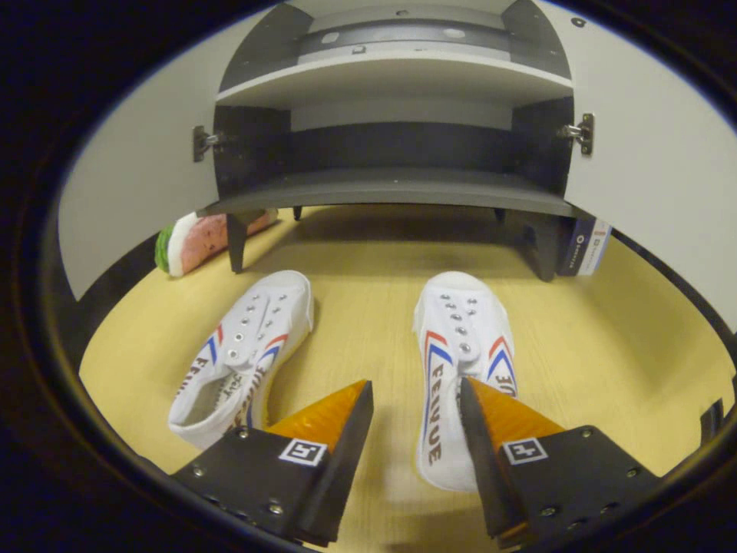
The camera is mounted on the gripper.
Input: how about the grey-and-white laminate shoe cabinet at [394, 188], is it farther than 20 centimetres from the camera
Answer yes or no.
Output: yes
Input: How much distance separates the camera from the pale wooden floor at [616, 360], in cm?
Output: ~14.3 centimetres
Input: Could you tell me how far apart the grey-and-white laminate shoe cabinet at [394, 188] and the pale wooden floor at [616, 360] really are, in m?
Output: ~0.324 metres
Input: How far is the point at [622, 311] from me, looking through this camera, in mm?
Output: ~192 millimetres
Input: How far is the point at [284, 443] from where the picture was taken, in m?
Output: ~0.070 metres
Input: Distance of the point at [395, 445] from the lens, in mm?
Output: ~137 millimetres
